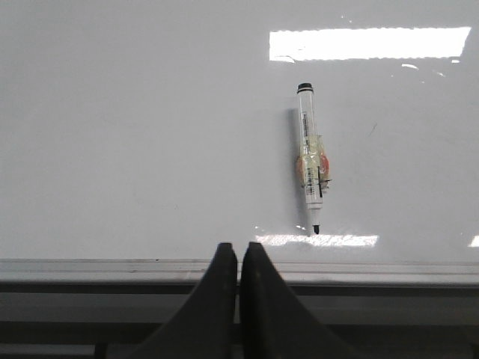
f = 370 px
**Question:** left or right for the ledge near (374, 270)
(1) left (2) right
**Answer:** (2) right

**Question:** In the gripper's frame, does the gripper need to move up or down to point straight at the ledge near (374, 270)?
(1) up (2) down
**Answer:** (2) down

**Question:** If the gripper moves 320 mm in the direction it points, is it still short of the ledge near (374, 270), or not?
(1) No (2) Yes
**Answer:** (1) No

